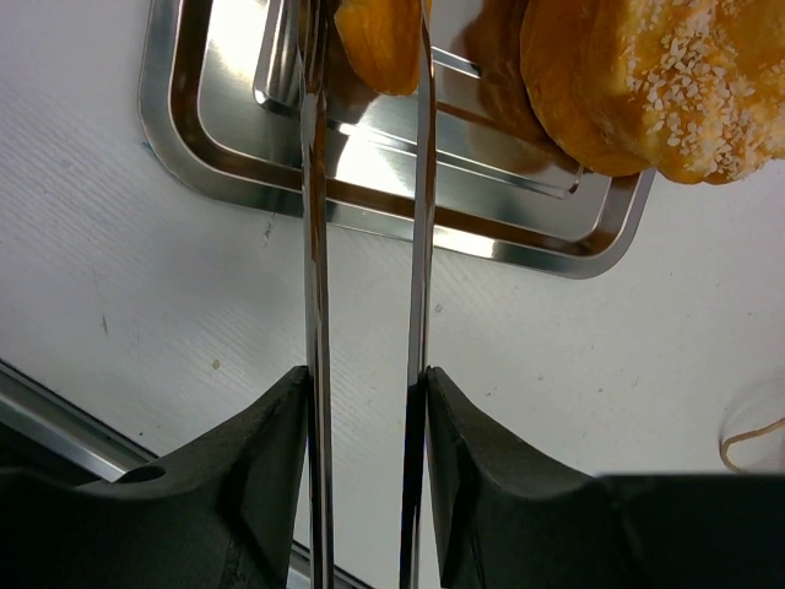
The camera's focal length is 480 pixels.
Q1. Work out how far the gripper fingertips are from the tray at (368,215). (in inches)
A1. 3.9 inches

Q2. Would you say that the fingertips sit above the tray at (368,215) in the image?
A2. no

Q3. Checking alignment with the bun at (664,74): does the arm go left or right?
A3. right

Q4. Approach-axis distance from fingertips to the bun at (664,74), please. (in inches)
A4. 3.7 inches

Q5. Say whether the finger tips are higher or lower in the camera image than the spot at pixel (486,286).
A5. lower

